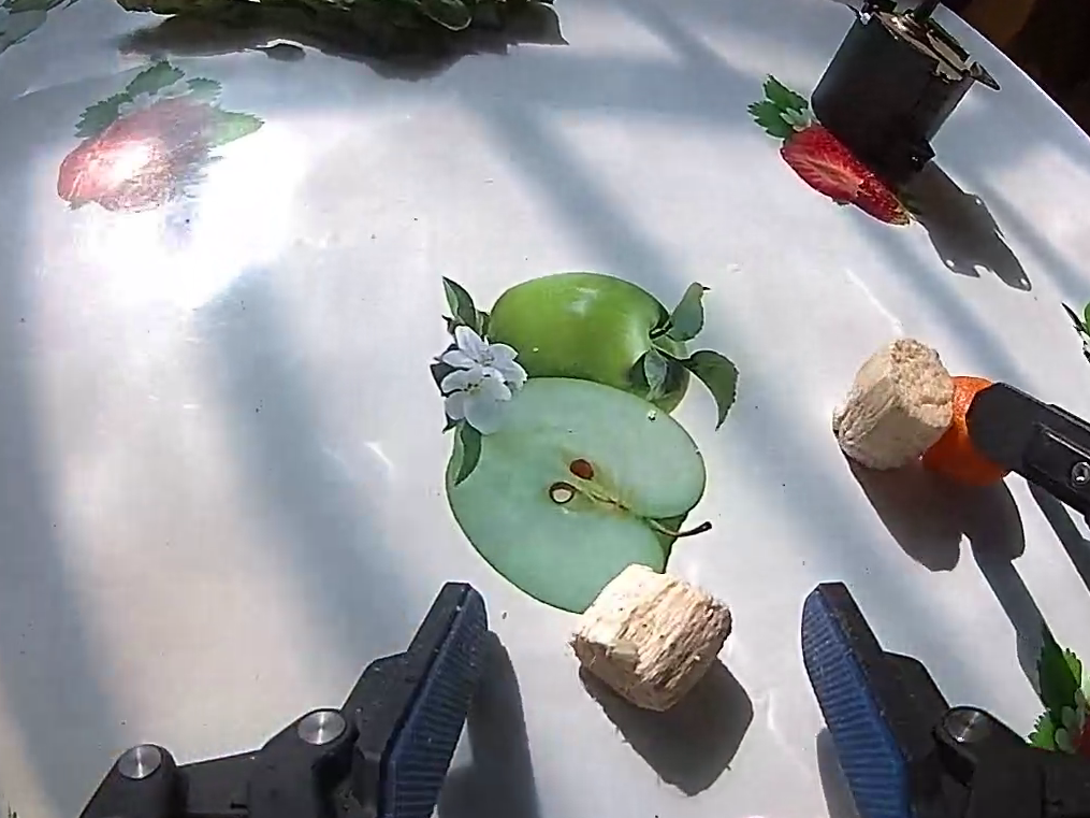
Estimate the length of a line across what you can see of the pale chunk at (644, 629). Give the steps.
Real size ≈ 2.4 cm
Edges: (599, 595), (703, 673)
Apparent size = √((703 − 599)² + (673 − 595)²) = 130 px
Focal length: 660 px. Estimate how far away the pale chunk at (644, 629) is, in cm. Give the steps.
Distance from the camera = focal length × real size / apparent size = 660 × 2.4 / 130 = 12.2 cm
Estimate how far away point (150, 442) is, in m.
0.118
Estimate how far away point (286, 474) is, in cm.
12.6
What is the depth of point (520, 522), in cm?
13.9
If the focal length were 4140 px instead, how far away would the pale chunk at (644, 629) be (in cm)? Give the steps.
Distance from the camera = focal length × real size / apparent size = 4140 × 2.4 / 130 = 76.4 cm
